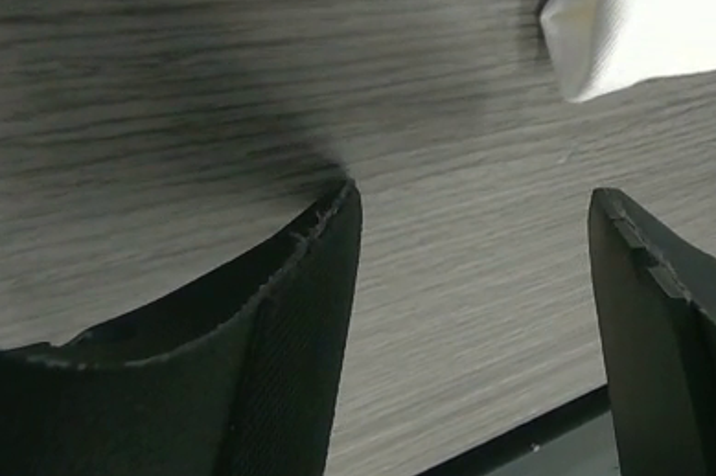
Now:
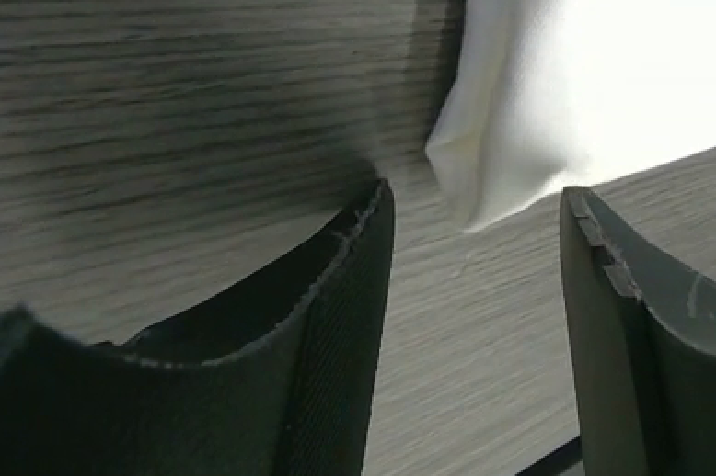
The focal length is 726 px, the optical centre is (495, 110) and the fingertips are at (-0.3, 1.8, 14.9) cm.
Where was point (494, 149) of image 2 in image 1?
[607, 23]
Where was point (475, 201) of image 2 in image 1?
[586, 75]
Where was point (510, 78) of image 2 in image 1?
out of view
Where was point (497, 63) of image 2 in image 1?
out of view
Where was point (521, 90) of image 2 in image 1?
out of view
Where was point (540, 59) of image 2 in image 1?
out of view
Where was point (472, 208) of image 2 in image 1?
[584, 83]
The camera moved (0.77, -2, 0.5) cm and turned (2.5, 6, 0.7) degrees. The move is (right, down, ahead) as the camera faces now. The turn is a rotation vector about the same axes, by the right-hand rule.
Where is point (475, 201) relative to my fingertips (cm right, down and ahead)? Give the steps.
Same point in image 1: (586, 75)
Lens distortion: small
Without the rotation = (586, 75) rotated by (-2.5, -6, -0.7) degrees = (509, 106)
Shift in y = 106 - 201 = -95 px
Pixels from centre = 106 - 110 = -4 px
Depth = (focal length * move down - pixels from centre * move ahead) / shift = (726 * (-2) - (-4) * 0.5) / (-95) = (-1452 - (-2)) / (-95) = -1450 / (-95) = 15.3 cm
Right of the camera = (x - centre x) * depth / focal length = (475 - 495) * 15.3 / 726 = -0.4 cm
Down from the camera = (y - centre y) * depth / focal length = (201 - 110) * 15.3 / 726 = 1.9 cm
From the fingertips = (right, down, depth) - fingertips = (-0.4, 1.9, 15.3) - (-0.3, 1.8, 14.9) = (-0.1, 0.1, 0.4) cm
Between the fingers? yes
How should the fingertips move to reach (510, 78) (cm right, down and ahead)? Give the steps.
Same point in image 1: out of view, so can't triangulate
Estimated depth ≈ 13.3 cm
Right of the camera = (x - centre x) * depth / focal length = (510 - 495) * 13.3 / 726 = 0.3 cm
Down from the camera = (y - centre y) * depth / focal length = (78 - 110) * 13.3 / 726 = -0.6 cm
From the fingertips = (right, down, depth) - fingertips = (0.3, -0.6, 13.3) - (-0.3, 1.8, 14.9) = (0.6, -2.4, -1.6) cm
Between the fingers? no
